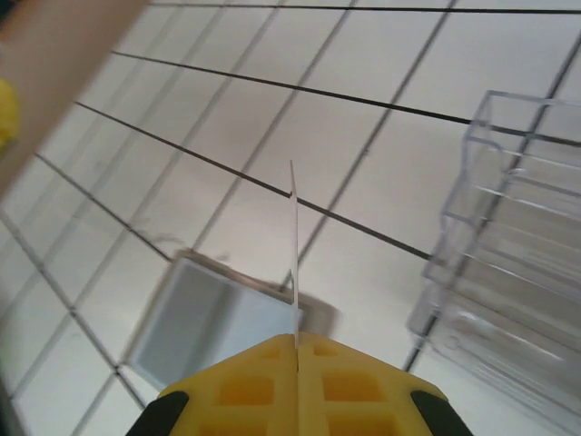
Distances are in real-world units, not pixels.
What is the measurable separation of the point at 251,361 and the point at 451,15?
325mm

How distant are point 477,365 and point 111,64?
615 mm

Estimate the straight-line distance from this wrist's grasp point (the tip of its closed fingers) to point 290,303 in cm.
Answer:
15.0

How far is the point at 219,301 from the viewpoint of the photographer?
0.880 ft

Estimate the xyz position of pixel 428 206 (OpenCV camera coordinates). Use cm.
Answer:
(9.2, -1.0, 23.7)

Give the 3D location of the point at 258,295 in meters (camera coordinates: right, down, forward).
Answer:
(-0.023, 0.052, 0.254)

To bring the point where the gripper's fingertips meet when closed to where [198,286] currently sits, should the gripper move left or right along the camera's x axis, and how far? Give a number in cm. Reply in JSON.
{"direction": "left", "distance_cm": 7.5}

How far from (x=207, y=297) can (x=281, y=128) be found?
0.162m

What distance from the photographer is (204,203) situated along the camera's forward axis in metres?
0.335

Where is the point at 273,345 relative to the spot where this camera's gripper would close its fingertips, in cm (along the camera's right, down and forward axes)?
(-0.6, -0.6, -1.1)

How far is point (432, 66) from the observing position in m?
0.279

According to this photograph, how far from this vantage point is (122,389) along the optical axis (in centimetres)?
29.0

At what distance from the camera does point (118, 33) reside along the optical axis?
59.0 cm

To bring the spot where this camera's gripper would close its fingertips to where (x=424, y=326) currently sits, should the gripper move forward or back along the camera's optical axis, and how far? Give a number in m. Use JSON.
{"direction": "forward", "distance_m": 0.116}

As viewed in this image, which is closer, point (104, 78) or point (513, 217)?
point (513, 217)

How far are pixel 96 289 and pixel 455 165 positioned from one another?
34.3 centimetres

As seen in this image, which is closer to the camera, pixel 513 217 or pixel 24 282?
pixel 513 217

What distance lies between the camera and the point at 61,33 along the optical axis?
1.813ft

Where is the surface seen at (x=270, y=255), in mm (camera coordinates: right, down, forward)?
(-16, 26, 279)

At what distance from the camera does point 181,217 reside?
0.343 metres

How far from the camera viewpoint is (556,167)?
0.211m

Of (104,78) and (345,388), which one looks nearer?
(345,388)

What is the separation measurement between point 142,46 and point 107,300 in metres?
0.385

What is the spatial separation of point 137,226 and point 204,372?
12.94 inches

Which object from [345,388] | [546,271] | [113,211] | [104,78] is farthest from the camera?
[104,78]

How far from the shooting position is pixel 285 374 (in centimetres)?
6.9

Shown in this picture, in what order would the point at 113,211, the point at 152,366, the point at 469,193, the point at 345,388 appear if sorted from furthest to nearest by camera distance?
1. the point at 113,211
2. the point at 152,366
3. the point at 469,193
4. the point at 345,388
